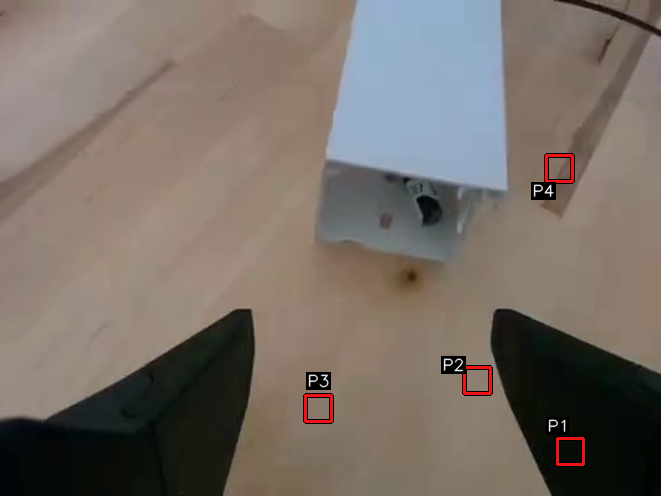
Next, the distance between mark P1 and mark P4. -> 6.0 inches.
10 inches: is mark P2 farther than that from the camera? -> Nope.
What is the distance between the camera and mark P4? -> 7.8 inches.
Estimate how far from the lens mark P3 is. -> 5.6 inches.
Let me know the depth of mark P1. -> 3.0 inches.
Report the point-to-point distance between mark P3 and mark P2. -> 2.1 inches.
